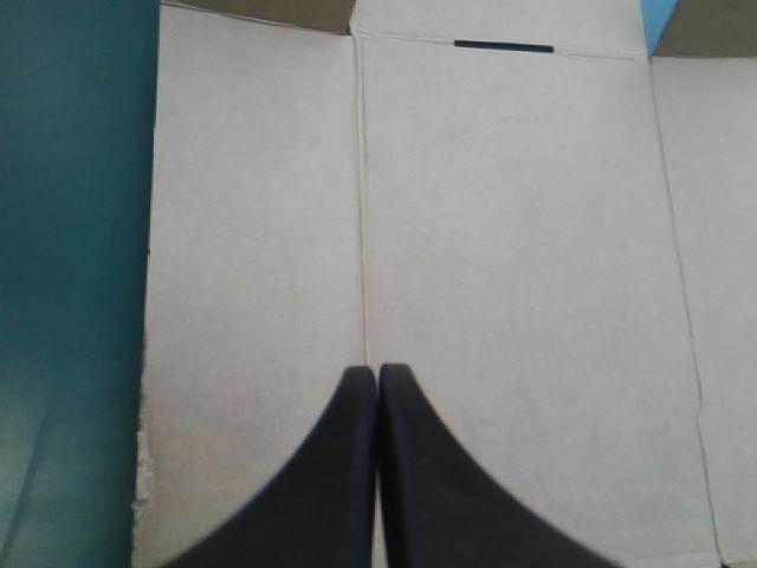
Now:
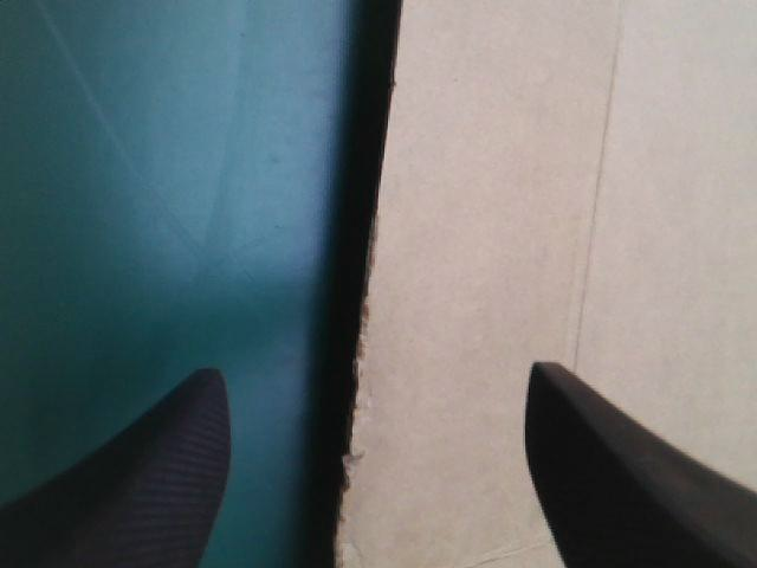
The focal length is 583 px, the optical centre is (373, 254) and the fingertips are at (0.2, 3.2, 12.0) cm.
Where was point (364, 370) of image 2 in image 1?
[144, 438]
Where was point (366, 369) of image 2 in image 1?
[145, 437]
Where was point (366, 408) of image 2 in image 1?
[148, 466]
